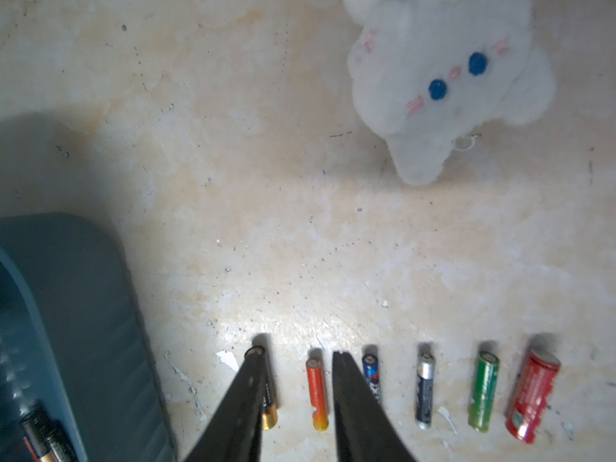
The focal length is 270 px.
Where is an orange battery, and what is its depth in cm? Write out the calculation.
Position in the image: (314, 366)
Edge pixels: (313, 358), (320, 430)
Apparent span = √((320 - 313)² + (430 - 358)²) = 72 px
Physical span ≈ 4.5 cm
Depth = focal length × physical span / apparent span = 270 × 4.5 / 72 = 16.9 cm
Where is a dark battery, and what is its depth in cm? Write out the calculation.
Position in the image: (425, 369)
Edge pixels: (422, 428), (426, 353)
Apparent span = √((426 - 422)² + (428 - 353)²) = 75 px
Physical span ≈ 4.4 cm
Depth = focal length × physical span / apparent span = 270 × 4.4 / 75 = 15.8 cm
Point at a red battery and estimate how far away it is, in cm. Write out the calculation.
Position in the image: (541, 364)
Edge pixels: (516, 437), (546, 351)
Apparent span = √((546 - 516)² + (437 - 351)²) = 91 px
Physical span ≈ 4.9 cm
Depth = focal length × physical span / apparent span = 270 × 4.9 / 91 = 14.5 cm
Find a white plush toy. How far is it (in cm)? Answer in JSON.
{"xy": [449, 65], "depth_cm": 10.4}
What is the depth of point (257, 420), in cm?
7.6
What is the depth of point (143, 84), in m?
0.169
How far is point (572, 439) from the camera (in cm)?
15.7
